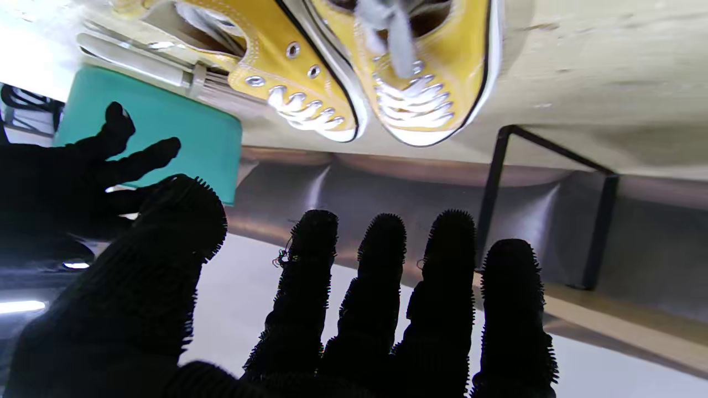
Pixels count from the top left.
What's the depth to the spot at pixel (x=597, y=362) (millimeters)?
About 371 millimeters.
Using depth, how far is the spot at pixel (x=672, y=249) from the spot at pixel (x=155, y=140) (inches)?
About 26.1 inches.
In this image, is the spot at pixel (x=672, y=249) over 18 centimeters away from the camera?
Yes.
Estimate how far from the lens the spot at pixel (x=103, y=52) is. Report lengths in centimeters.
About 28.8 centimeters.
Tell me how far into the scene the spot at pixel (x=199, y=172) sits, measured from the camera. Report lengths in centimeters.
About 45.6 centimeters.
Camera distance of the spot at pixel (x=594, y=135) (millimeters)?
About 280 millimeters.
